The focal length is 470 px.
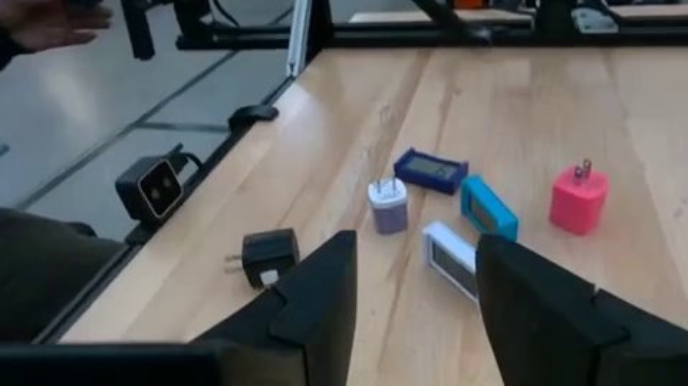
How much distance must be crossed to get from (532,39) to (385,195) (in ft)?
1.424

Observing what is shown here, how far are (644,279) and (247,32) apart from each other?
0.723 metres

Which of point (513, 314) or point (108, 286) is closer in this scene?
point (513, 314)

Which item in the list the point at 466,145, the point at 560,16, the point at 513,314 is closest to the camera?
the point at 513,314

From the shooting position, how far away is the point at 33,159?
2481 millimetres

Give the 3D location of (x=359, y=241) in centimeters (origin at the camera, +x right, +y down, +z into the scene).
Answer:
(1.4, 4.0, 38.6)

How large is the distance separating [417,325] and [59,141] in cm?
284.6

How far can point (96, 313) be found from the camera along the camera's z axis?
36.6 centimetres

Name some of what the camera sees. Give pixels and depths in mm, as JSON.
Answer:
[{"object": "dark rectangle", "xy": [431, 170], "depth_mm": 430}, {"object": "black cube", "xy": [269, 254], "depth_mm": 343}]

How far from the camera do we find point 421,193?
0.423 meters

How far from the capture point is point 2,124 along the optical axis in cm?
289.2

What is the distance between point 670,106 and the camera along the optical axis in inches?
18.91

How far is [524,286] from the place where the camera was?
0.251 ft

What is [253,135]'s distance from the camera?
56.0 cm

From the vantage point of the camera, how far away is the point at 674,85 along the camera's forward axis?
515 millimetres

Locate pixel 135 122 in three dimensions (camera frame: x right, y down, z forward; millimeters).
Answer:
(-1177, -402, 2680)

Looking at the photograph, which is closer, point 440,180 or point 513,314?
point 513,314

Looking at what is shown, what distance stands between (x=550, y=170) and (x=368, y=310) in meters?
0.224
